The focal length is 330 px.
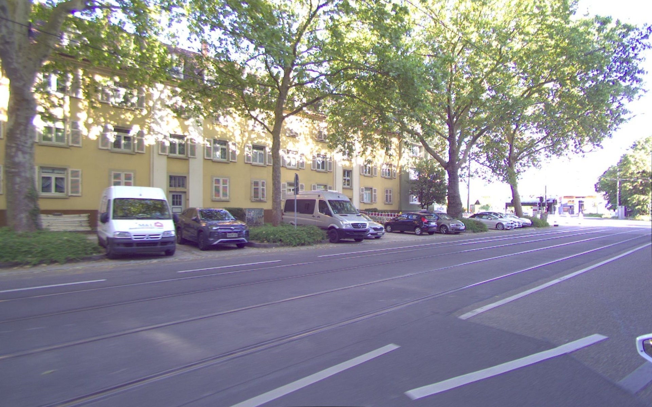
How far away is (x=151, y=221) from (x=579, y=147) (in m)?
36.5

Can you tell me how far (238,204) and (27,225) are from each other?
45.3 feet

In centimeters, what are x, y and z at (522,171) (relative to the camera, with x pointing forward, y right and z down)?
(3901, 2257, -383)

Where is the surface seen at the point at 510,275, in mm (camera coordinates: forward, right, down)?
(7436, 4054, 1496)

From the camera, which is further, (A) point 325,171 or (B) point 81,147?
(A) point 325,171

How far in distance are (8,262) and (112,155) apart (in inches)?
582

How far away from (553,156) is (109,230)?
4503cm

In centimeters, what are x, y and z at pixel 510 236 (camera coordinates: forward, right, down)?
(1752, 955, 157)

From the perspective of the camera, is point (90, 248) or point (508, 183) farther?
point (508, 183)

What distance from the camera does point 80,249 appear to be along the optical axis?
10029 millimetres

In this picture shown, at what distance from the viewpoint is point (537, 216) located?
35.7 m

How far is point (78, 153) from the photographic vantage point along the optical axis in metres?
20.6

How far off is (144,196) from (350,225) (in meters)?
8.79

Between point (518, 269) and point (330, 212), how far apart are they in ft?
31.7

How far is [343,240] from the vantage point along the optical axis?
1628 centimetres

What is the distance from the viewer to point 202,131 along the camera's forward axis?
25652 millimetres

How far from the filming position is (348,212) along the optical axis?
1679 cm

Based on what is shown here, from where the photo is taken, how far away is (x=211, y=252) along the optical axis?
11938 millimetres

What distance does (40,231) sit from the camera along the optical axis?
33.3 feet

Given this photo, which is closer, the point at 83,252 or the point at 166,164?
the point at 83,252

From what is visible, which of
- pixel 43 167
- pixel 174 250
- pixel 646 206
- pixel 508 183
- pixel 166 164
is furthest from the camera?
pixel 646 206

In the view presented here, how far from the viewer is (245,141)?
27.8 metres

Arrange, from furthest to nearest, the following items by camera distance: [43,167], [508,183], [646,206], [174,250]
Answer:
[646,206] → [508,183] → [43,167] → [174,250]
